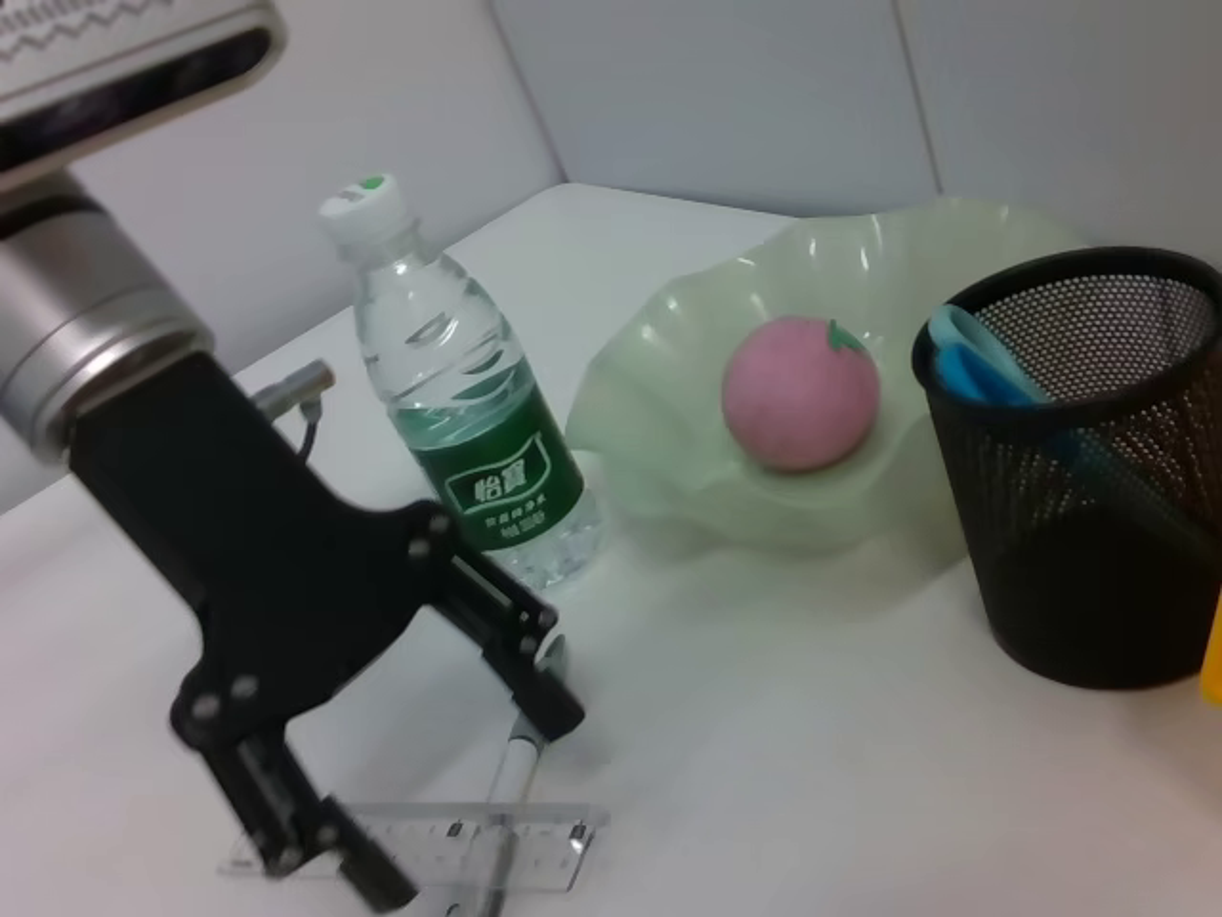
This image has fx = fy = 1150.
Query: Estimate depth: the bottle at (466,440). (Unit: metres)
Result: Roughly 0.441 m.
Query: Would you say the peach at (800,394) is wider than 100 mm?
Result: No.
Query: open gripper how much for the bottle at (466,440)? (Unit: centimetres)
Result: Roughly 5.8 cm.
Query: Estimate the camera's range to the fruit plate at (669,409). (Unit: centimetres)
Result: Roughly 51.8 cm.
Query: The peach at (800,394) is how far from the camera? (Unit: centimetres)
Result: Roughly 45.3 cm.
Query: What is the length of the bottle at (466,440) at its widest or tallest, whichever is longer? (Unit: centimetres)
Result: Roughly 17.7 cm.
